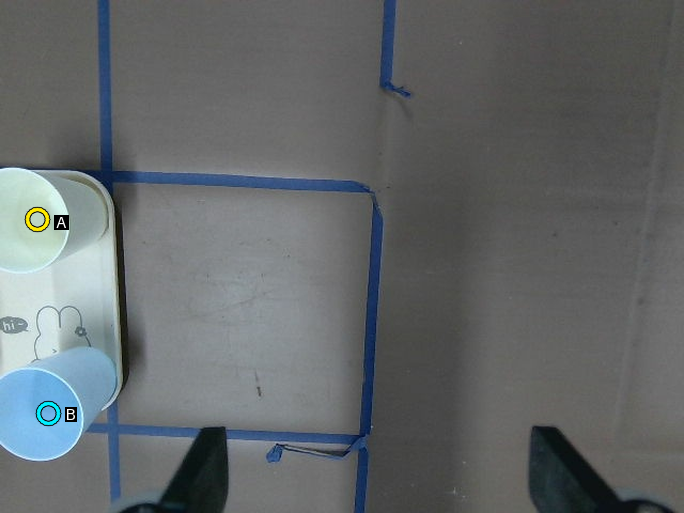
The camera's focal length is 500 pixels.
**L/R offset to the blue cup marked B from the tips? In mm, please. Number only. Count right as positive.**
-273

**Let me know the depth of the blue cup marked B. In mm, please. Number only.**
432

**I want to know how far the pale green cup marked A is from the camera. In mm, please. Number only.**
442

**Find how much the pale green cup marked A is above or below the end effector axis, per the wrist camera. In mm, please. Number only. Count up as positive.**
60

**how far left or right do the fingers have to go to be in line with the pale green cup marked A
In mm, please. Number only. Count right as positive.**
-289

